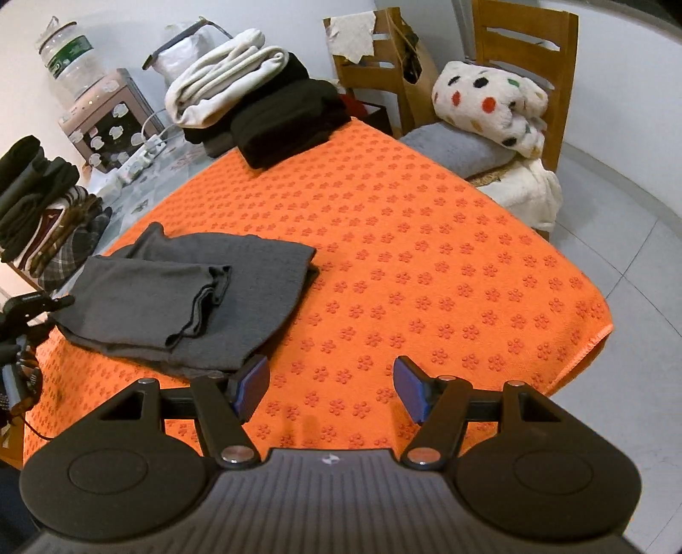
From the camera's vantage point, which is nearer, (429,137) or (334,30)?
(429,137)

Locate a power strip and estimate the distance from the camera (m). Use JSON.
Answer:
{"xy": [141, 157], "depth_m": 0.750}

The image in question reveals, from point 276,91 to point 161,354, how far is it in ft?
1.626

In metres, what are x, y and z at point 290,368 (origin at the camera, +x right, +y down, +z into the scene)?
(-0.032, 0.061, 0.229)

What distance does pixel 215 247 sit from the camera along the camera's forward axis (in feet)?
1.029

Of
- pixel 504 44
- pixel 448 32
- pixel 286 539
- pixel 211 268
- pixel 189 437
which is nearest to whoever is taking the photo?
pixel 286 539

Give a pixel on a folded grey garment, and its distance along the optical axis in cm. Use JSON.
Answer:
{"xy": [192, 298], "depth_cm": 27.0}

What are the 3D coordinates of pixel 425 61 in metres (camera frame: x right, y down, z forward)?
(0.285, -0.695, 0.767)

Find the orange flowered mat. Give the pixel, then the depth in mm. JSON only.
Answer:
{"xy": [426, 255], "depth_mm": 247}

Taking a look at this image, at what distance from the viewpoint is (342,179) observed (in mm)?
352

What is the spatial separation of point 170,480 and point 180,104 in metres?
0.643

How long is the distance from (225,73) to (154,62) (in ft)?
1.306

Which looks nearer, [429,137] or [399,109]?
[429,137]

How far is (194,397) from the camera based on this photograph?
0.260ft

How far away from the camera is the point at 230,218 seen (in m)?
0.389

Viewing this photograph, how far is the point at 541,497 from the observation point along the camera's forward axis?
0.038m

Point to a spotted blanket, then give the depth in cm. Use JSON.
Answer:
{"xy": [495, 102], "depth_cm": 57.2}

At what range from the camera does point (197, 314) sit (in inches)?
9.86

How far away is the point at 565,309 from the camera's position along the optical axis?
17.4cm

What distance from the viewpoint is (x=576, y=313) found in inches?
6.66

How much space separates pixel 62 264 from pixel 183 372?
0.570 meters
